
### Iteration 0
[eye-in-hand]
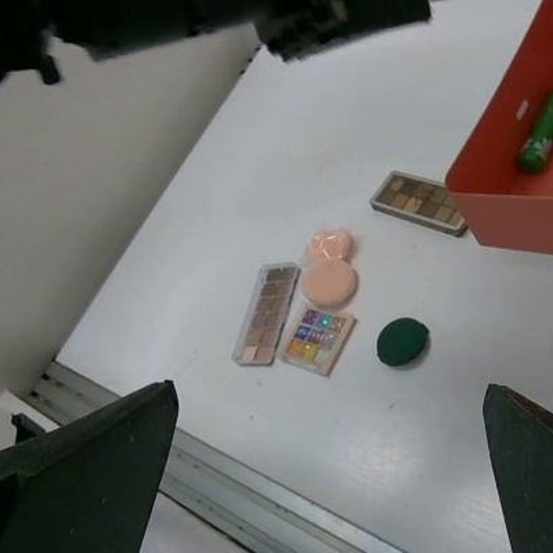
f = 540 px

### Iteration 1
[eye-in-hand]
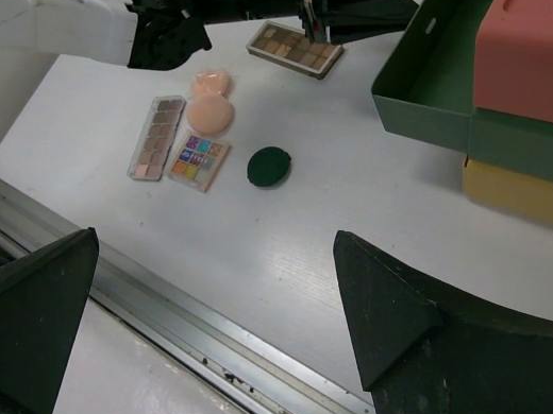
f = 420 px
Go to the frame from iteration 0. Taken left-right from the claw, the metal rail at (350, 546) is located 0.3 in right.
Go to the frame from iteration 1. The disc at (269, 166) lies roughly 13.5 in from the fingertips.
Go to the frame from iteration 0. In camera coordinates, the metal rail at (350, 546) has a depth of 18.3 in.
